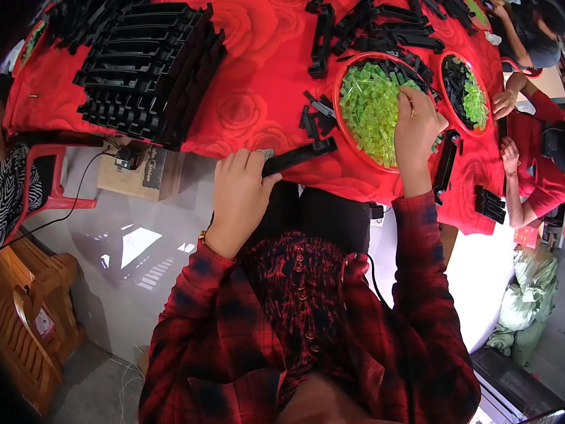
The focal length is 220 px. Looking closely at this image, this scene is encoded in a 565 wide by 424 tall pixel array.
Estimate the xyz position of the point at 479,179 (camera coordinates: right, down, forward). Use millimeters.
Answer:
(591, -98, 448)

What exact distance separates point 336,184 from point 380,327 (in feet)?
0.883

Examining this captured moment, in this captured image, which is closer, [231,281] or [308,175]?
[231,281]

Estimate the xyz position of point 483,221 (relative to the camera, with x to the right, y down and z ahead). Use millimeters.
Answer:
(640, 31, 471)

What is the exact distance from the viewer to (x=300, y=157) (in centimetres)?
35.1

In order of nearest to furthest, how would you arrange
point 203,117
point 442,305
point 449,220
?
point 442,305, point 203,117, point 449,220

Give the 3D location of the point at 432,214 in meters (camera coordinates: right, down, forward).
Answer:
(0.234, 0.004, 0.282)

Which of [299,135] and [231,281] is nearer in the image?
[231,281]

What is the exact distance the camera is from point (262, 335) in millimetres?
203

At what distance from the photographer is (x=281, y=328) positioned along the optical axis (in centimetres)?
22.7

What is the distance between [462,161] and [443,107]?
0.155 meters

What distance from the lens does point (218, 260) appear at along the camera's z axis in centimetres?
28.3

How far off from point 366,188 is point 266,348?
33.4 centimetres

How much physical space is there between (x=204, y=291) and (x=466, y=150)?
0.688 m

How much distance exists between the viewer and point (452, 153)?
1.254ft

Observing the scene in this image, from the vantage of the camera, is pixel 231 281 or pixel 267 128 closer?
pixel 231 281

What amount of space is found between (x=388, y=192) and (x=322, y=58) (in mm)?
299

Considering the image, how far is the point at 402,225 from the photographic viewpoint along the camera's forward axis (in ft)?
1.074

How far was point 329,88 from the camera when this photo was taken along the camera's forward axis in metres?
0.358

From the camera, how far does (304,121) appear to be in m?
0.363

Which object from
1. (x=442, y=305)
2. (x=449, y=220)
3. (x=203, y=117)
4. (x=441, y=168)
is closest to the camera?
(x=442, y=305)

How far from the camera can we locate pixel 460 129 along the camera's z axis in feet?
1.301

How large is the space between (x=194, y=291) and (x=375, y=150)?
37.8 centimetres
